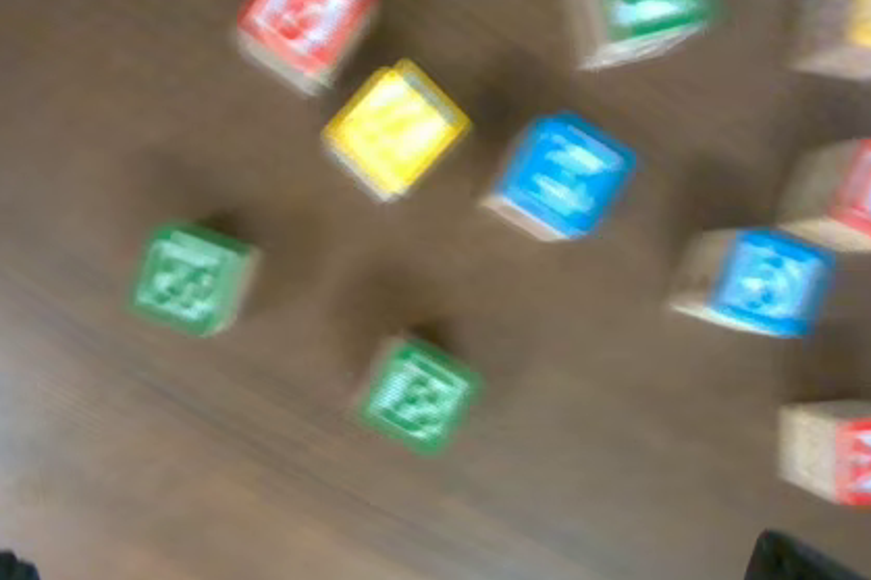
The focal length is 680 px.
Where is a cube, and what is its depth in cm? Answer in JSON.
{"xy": [751, 285], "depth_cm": 22.7}
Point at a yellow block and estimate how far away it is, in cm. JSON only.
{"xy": [391, 132], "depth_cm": 21.9}
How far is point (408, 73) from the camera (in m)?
0.246
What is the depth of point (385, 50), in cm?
24.5
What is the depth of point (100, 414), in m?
0.258
